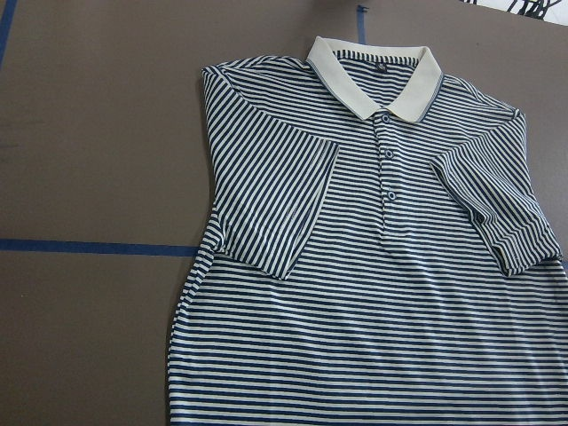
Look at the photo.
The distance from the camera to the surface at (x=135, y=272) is 14.5 inches.
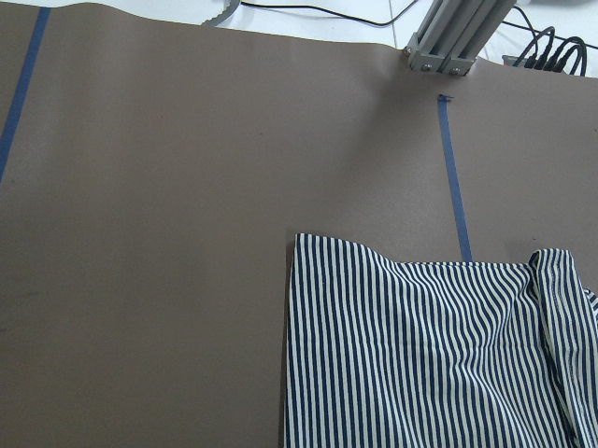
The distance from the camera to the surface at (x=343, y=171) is 15.8 inches.
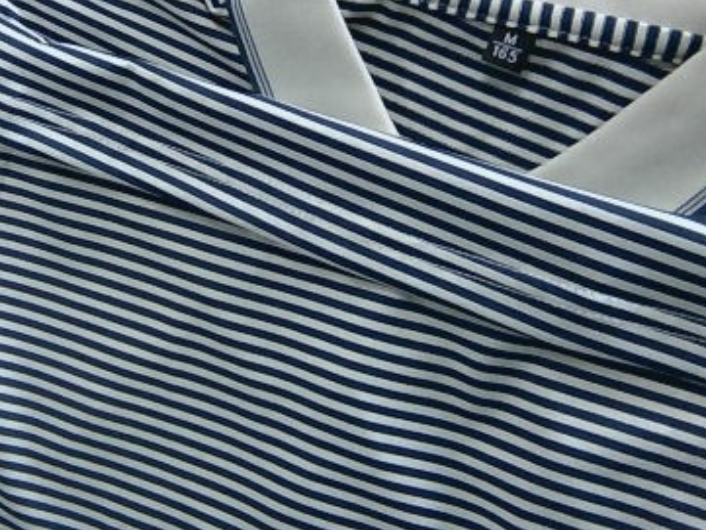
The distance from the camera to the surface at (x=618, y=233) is 11.6 inches.
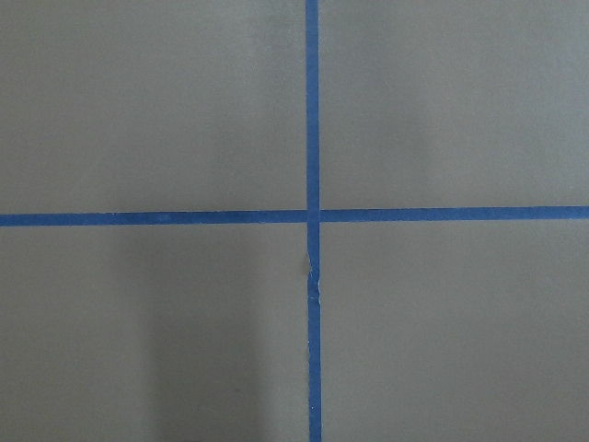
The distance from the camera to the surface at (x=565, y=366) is 13.4 inches.
